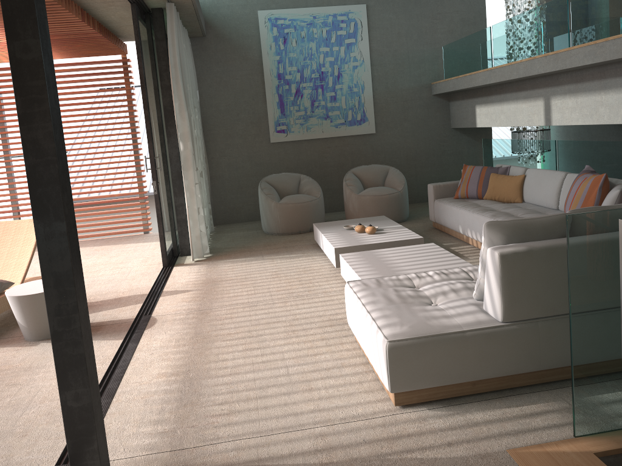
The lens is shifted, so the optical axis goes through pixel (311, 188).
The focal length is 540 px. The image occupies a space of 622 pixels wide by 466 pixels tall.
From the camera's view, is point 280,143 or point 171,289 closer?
point 171,289

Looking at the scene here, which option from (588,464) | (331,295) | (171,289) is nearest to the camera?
(588,464)

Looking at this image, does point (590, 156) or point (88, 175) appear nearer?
point (590, 156)

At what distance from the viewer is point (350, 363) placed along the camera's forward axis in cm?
322

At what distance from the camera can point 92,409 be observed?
7.23 ft

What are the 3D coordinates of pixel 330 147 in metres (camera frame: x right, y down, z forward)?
(0.31, -0.66, 8.72)

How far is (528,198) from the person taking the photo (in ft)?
19.1

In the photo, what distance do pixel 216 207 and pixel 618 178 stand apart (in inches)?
219

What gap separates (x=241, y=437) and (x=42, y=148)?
1.59 metres

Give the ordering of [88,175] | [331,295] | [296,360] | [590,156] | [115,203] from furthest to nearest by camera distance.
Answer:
[115,203] → [88,175] → [590,156] → [331,295] → [296,360]

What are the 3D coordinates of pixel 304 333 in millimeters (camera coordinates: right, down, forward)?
(-45, 1020, 3760)

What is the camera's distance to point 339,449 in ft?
7.82

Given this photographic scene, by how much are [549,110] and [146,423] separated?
5.34 m

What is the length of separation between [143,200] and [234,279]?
376 cm

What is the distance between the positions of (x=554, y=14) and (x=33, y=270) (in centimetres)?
670

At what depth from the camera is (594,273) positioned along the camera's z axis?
2.25 metres

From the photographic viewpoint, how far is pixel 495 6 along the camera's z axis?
29.5 ft

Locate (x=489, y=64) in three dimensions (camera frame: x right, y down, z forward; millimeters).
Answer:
(2408, -1676, 7249)

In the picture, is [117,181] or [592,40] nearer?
[592,40]

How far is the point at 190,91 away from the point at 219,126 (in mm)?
1364

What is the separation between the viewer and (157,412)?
2.85 m

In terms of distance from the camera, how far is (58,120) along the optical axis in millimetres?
2142

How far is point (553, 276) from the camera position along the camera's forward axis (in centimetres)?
267
